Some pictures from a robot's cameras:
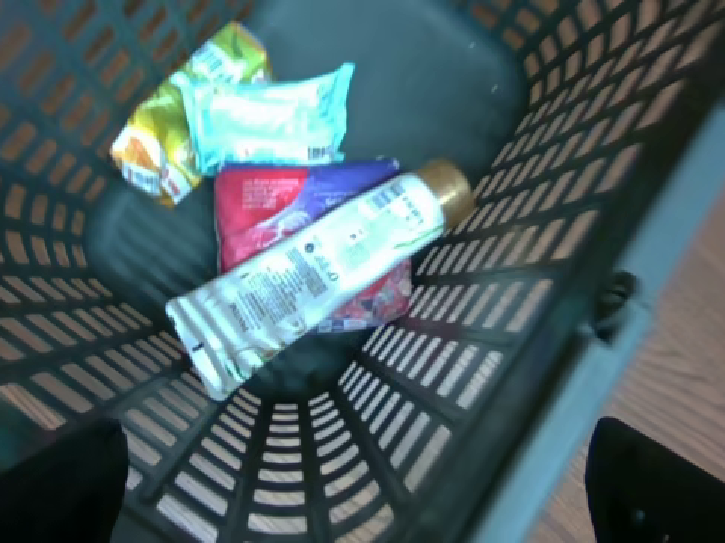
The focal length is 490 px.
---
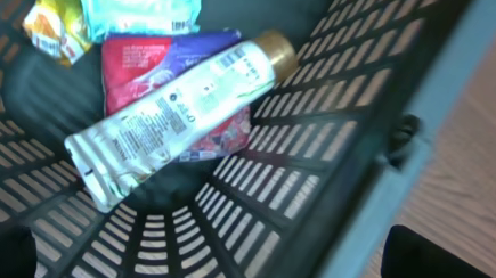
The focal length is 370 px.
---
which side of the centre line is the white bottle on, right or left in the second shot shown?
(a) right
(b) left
(b) left
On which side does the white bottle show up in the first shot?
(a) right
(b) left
(b) left
